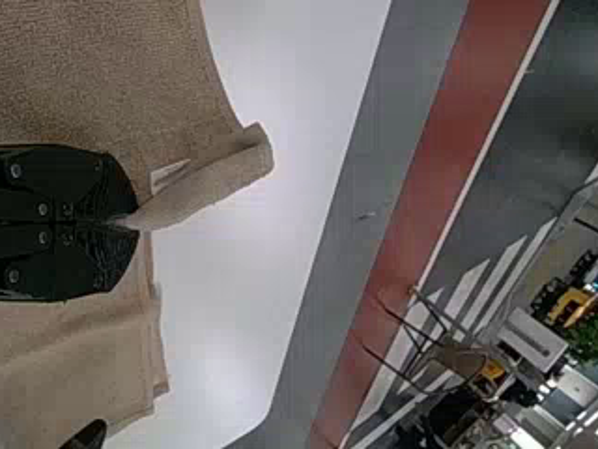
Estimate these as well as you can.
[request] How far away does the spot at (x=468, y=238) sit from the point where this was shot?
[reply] The spot at (x=468, y=238) sits about 387.8 cm away.
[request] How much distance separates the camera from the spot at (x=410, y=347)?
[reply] Depth: 469.1 cm.
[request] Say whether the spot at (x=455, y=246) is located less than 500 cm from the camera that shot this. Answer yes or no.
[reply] yes
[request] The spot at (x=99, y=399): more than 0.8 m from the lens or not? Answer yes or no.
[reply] no
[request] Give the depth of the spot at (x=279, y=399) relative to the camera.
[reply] It's 303.9 cm away.
